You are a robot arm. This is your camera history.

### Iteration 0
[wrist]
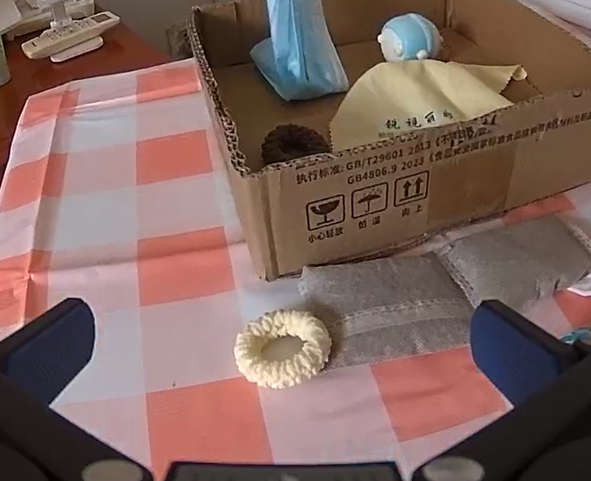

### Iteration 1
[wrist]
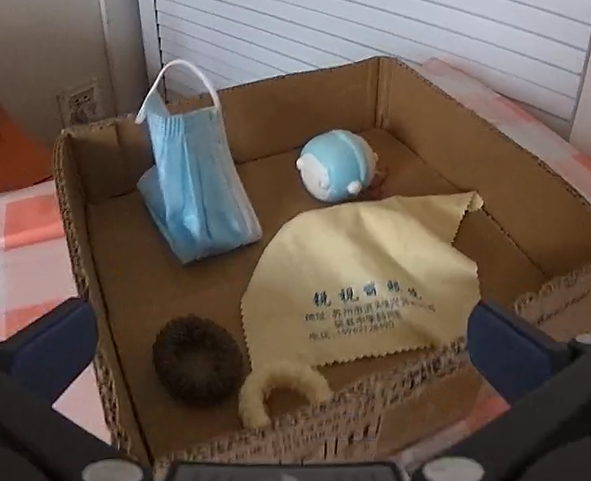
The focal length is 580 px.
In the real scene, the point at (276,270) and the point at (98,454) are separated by 25.2 cm, point to point.
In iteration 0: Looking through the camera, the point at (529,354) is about 10.9 cm away.
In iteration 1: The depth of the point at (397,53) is 61.4 cm.
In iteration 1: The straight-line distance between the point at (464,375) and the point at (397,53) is 46.3 cm.
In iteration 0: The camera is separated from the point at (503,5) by 42.4 cm.
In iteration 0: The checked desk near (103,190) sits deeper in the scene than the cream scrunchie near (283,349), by 10.7 cm.
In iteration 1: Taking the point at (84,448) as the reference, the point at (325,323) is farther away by 23.6 cm.
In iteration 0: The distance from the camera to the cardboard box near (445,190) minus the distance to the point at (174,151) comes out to -10.8 cm.
